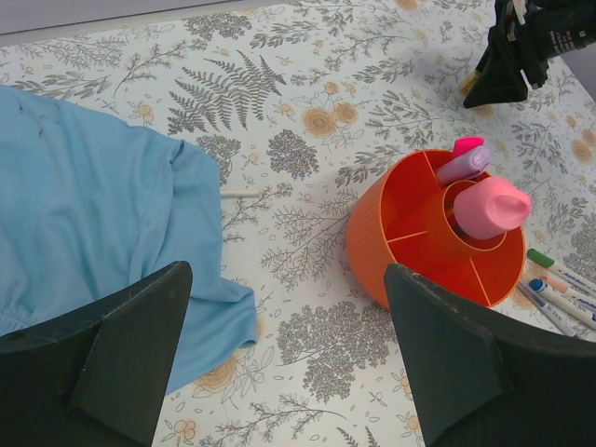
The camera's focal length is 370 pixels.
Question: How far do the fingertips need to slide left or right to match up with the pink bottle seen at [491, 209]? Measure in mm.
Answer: right: 142 millimetres

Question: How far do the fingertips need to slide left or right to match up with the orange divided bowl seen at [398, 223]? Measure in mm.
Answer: right: 102 millimetres

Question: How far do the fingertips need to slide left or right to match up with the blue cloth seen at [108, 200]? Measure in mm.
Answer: left: 159 millimetres

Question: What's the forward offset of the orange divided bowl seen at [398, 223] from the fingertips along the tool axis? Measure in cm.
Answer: around 14 centimetres

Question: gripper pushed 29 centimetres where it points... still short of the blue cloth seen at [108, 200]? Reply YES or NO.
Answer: NO

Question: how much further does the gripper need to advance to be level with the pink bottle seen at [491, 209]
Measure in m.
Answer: around 0.09 metres

